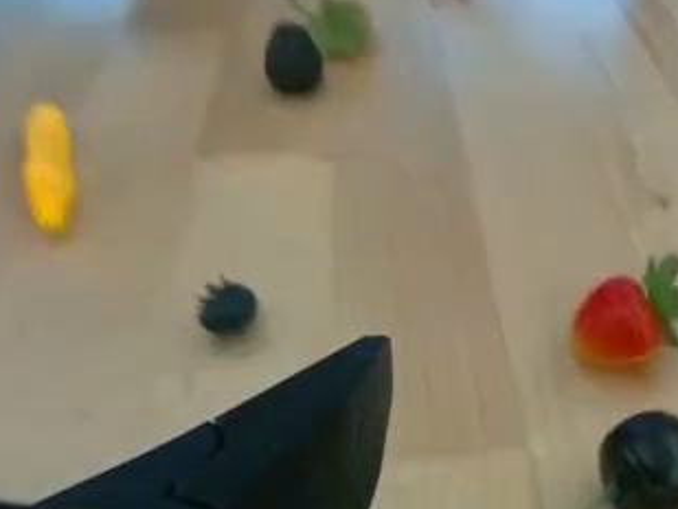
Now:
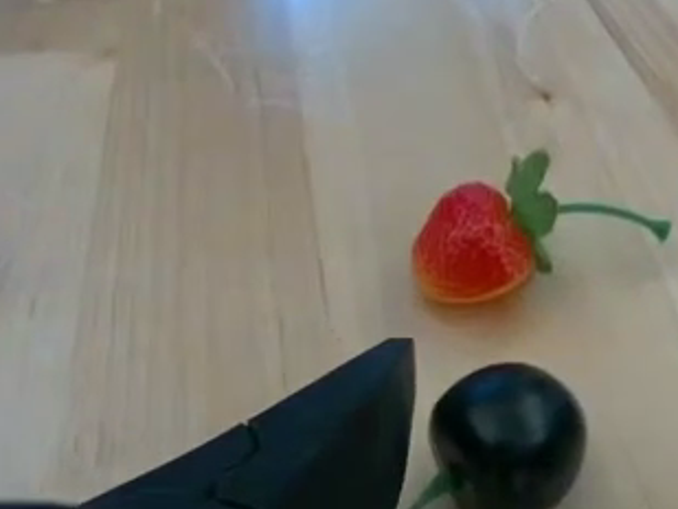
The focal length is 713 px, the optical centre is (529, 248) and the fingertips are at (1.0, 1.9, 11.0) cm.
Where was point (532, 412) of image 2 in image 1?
[672, 446]
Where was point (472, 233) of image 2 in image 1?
[621, 315]
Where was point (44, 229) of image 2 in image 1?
[302, 291]
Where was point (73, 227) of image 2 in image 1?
[321, 290]
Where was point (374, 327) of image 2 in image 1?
[544, 381]
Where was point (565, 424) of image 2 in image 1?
out of view
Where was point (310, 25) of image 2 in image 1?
[474, 136]
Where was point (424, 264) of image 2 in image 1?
[583, 336]
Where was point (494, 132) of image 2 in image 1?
[624, 233]
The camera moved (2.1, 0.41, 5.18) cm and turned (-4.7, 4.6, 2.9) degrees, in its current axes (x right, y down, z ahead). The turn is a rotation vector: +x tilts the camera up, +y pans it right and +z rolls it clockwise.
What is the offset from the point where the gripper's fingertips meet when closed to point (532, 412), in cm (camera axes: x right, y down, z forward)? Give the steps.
Match in image 1: (672, 446)
Lens distortion: small
Corrected for the turn = (672, 446) rotated by (4.7, -4.6, -2.9) degrees = (619, 376)
Disparity in x = 619 − 532 = 87 px
Pixels from centre = 619 − 529 = 90 px
Depth = (focal length × move right − pixels from centre × move ahead) / disparity = (713 × 2.1 − 90 × 5.18) / 87 = (1497.3 − 466.2) / 87 = 1031.1 / 87 = 11.9 cm
Right of the camera = (x − centre x) × depth / focal length = (532 − 529) × 11.9 / 713 = 0.1 cm
Down from the camera = (y − centre y) × depth / focal length = (412 − 248) × 11.9 / 713 = 2.7 cm
From the fingertips = (right, down, depth) − fingertips = (0.1, 2.7, 11.9) − (1.0, 1.9, 11.0) = (-0.9, 0.8, 0.9) cm
Is that point where the fingertips would close? maybe
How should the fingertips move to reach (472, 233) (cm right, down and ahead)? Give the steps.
Match in image 1: (621, 315)
Lens distortion: small
Corrected for the turn = (621, 315) rotated by (4.7, -4.6, -2.9) degrees = (565, 253)
Disparity in x = 565 − 472 = 93 px
Pixels from centre = 565 − 529 = 36 px
Depth = (focal length × move right − pixels from centre × move ahead) / disparity = (713 × 2.1 − 36 × 5.18) / 93 = (1497.3 − 186.48) / 93 = 1310.82 / 93 = 14.1 cm
Right of the camera = (x − centre x) × depth / focal length = (472 − 529) × 14.1 / 713 = -1.1 cm
Down from the camera = (y − centre y) × depth / focal length = (233 − 248) × 14.1 / 713 = -0.3 cm
From the fingertips = (right, down, depth) − fingertips = (-1.1, -0.3, 14.1) − (1.0, 1.9, 11.0) = (-2.1, -2.2, 3.1) cm
Is that point where the fingertips would close? no
